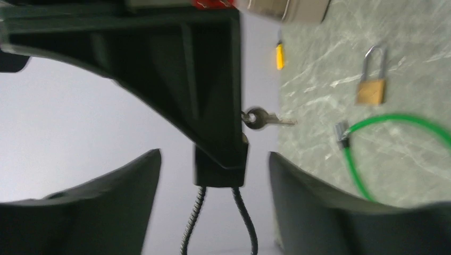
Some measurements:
Length of the small brass padlock at (x=372, y=87) (longest side)?
[A] 115mm
[B] 58mm
A

i wonder if the small brass padlock at (x=372, y=87) is wider than 20mm
[A] No
[B] Yes
B

How far back from the lens is the small brass padlock at (x=372, y=87)?
[A] 433mm
[B] 211mm
[C] 302mm
[D] 147mm
A

